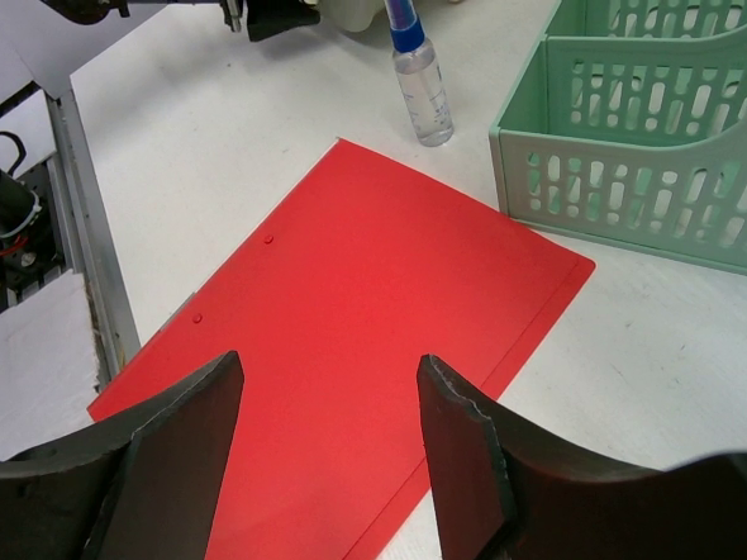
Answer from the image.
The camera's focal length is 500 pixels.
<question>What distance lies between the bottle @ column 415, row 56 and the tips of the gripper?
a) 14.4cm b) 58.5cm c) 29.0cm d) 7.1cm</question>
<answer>c</answer>
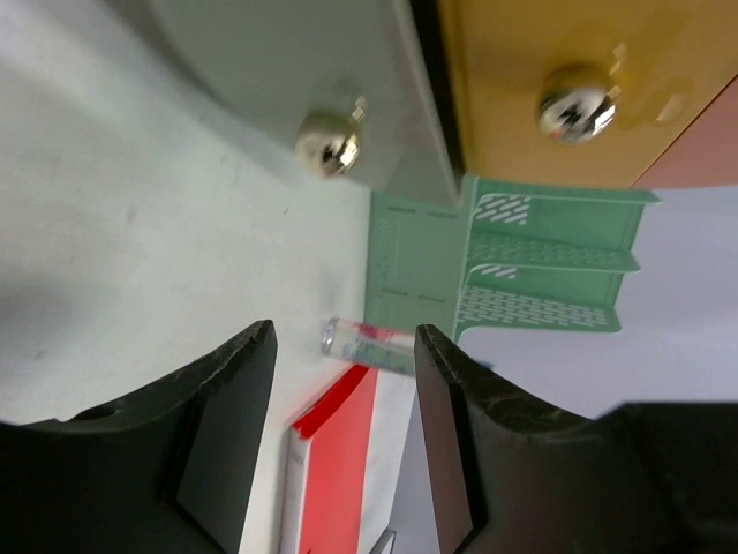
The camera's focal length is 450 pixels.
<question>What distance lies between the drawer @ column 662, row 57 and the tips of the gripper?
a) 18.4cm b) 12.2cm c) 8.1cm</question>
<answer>b</answer>
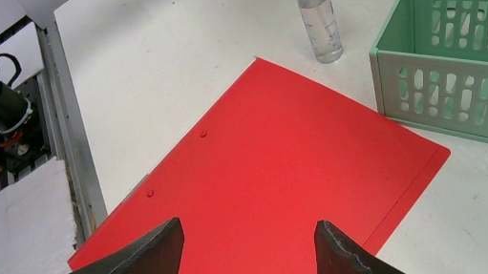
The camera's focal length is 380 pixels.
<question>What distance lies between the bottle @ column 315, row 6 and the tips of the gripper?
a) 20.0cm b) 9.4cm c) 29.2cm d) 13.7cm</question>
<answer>c</answer>
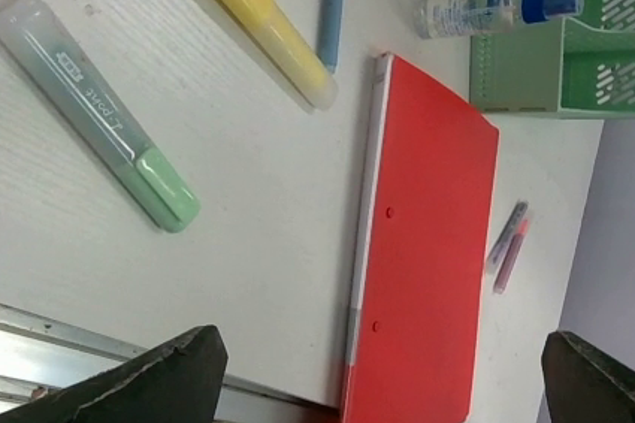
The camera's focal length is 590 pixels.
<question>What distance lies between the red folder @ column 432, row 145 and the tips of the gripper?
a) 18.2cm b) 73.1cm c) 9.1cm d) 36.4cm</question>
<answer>d</answer>
